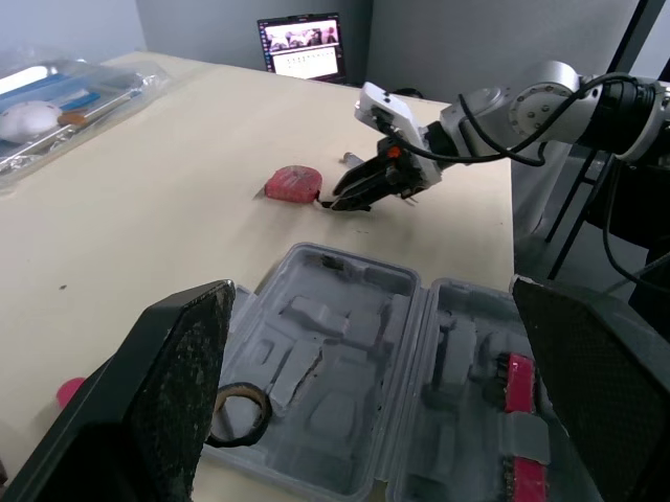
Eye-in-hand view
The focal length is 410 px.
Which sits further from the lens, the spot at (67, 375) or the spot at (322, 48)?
The spot at (322, 48), by depth.

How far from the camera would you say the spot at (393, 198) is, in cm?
47.2cm from the camera.

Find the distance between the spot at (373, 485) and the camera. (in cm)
Looks like 22.1cm.

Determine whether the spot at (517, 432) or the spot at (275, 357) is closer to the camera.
Should be the spot at (517, 432).

